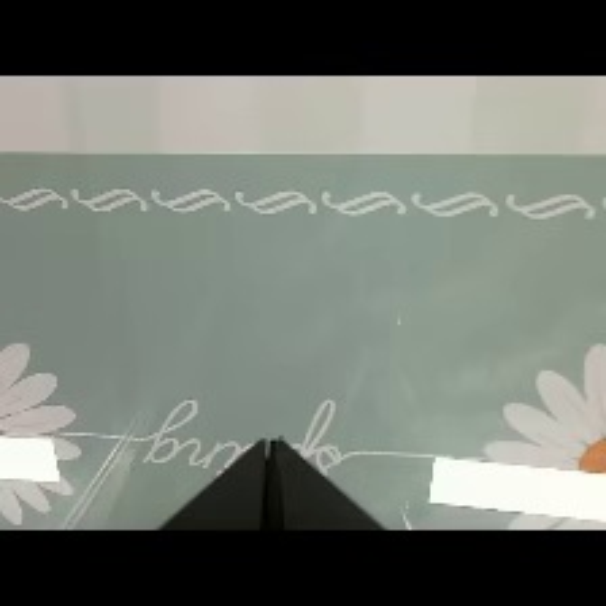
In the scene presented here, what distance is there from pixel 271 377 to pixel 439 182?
0.381 ft

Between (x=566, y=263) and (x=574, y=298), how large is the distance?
16 millimetres

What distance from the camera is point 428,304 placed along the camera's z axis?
275mm

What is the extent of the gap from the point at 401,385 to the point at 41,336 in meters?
0.18

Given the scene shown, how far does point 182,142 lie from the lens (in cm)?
26.5

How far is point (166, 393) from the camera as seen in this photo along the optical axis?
1.020 feet

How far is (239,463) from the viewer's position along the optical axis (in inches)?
6.79

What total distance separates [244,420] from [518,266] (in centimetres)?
14.5

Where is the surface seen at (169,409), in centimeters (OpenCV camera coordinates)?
(-4.8, 3.7, 31.4)

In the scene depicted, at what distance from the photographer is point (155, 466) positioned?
32.9 centimetres

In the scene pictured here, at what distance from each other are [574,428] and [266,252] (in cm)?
16.3

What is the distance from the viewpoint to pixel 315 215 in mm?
268

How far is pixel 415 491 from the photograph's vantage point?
0.31 metres

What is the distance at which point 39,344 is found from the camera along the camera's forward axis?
0.31m

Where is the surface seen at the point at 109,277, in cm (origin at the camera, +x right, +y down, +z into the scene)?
(-7.2, -2.8, 29.2)

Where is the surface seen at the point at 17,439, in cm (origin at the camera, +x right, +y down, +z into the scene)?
(-13.1, 5.5, 33.1)

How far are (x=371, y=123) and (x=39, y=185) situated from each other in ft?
0.49

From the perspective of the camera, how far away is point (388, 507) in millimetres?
317
